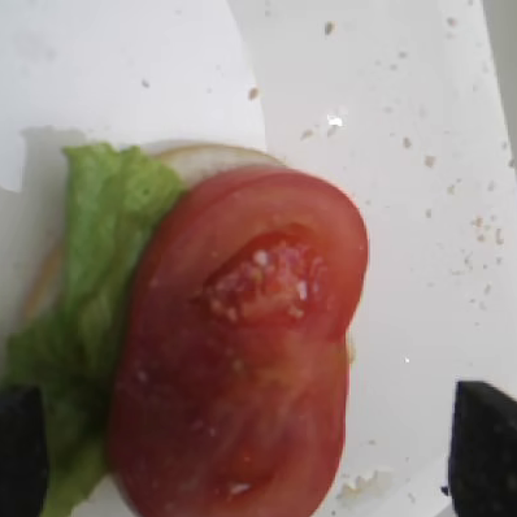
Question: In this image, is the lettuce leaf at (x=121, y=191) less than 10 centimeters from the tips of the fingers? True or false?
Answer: true

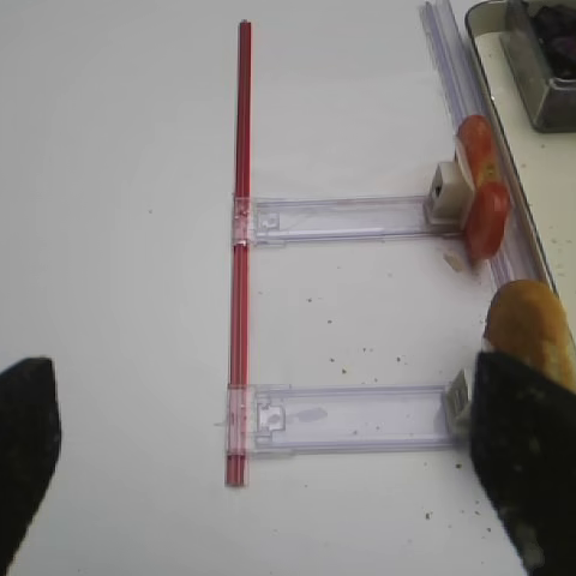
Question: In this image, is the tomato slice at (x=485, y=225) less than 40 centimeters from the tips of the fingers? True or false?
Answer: true

